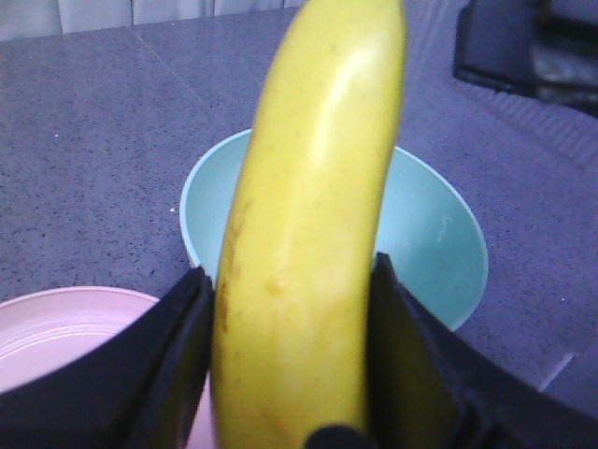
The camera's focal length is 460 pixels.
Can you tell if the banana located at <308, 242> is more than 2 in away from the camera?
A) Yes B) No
A

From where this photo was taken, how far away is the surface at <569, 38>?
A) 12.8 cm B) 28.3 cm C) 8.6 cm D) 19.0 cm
A

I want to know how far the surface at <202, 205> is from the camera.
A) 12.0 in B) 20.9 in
A

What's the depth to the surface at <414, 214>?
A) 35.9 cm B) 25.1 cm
A

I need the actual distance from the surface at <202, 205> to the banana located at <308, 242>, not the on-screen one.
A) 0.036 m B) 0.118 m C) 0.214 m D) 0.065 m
C

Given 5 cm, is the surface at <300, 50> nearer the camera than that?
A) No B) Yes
A

